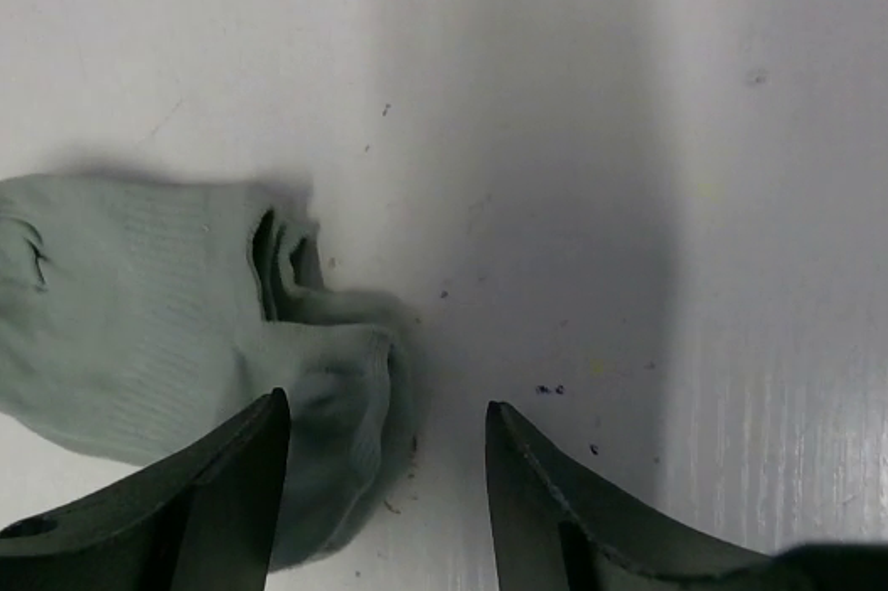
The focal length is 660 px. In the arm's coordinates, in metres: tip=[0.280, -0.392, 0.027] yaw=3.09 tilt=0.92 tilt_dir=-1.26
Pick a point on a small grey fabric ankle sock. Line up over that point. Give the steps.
Small grey fabric ankle sock: pixel (117, 314)
Spot straight below the gripper: (385, 414)
Gap right in the image ≈ -0.088 m
Gap up in the image ≈ 0.022 m
Image right, in the arm's axes = (cos(yaw), sin(yaw)) = (cos(3.09), sin(3.09)) = (-0.999, 0.052)
Image up, in the arm's axes = (-sin(yaw), cos(yaw)) = (-0.052, -0.999)
Move = gap right · image right + gap up · image up = -0.088 · (-0.999, 0.052) + 0.022 · (-0.052, -0.999) = (0.087, -0.027) m
New position = tip + move = (0.280, -0.392) + (0.087, -0.027) = (0.367, -0.419) m
Length of the move = √(0.087² + (-0.027)²) = 0.091 m
Already lined up (within 0.02 m)? 0.091 ≥ 0.02, so no
